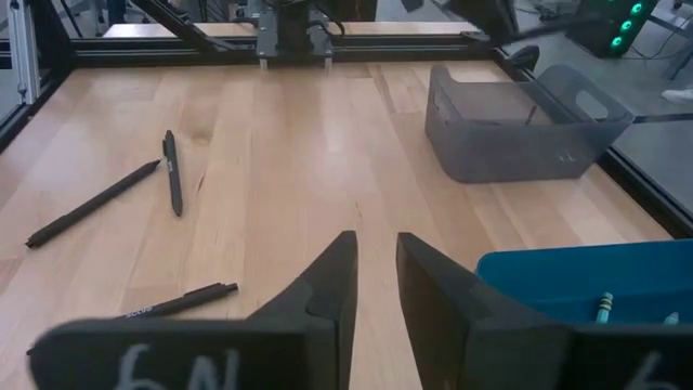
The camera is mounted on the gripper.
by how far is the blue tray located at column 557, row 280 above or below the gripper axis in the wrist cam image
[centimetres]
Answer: 10.7 cm down
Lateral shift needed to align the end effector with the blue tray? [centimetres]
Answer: 15.8 cm to the right
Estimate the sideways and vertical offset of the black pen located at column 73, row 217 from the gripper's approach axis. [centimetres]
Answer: 27.4 cm to the left, 8.3 cm down
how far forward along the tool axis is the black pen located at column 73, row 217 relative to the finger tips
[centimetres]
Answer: 20.8 cm
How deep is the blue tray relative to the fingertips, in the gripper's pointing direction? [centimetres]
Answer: 14.2 cm
